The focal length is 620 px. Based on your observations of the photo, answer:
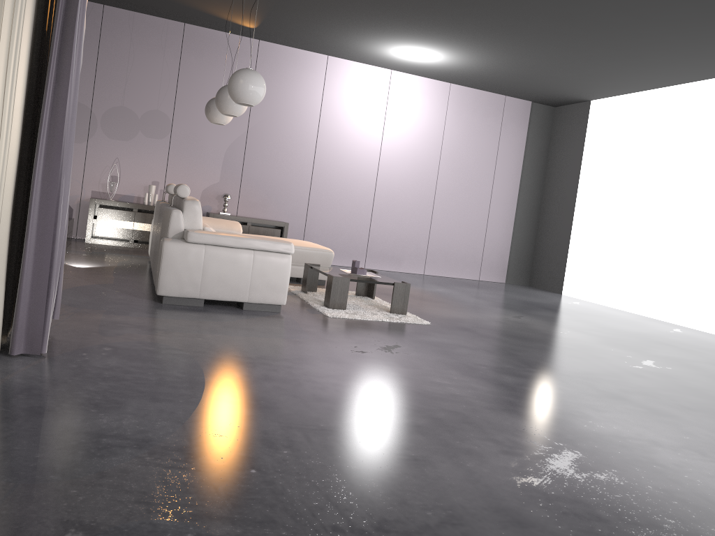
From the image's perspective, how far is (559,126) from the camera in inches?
397

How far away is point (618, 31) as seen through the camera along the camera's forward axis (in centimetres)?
626

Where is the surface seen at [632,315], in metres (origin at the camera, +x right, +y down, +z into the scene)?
(3.53, 1.00, 7.93)

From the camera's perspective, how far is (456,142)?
31.7ft

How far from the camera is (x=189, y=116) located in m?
8.31

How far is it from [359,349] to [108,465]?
2.10m

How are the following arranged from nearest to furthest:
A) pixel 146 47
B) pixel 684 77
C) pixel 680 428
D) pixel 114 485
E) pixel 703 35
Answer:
1. pixel 114 485
2. pixel 680 428
3. pixel 703 35
4. pixel 684 77
5. pixel 146 47

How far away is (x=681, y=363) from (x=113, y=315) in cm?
417

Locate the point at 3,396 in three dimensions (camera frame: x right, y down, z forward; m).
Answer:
(-1.26, 0.57, 2.20)

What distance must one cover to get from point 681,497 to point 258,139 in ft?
24.1

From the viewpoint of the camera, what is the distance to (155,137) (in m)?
8.18

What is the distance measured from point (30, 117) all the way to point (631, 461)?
2920mm

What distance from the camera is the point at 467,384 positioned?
3.25 meters

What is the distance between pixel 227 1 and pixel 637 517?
6.66 meters

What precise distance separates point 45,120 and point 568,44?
5.88 metres

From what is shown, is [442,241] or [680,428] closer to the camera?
[680,428]

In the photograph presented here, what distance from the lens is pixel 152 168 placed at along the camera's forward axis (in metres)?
8.20

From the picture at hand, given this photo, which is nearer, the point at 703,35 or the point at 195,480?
the point at 195,480

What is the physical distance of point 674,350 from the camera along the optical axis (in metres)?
5.45

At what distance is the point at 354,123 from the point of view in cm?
909

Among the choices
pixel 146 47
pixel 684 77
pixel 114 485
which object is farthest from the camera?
pixel 146 47

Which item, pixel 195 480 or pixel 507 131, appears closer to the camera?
pixel 195 480

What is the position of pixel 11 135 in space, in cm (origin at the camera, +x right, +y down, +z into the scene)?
(-143, -42, 255)
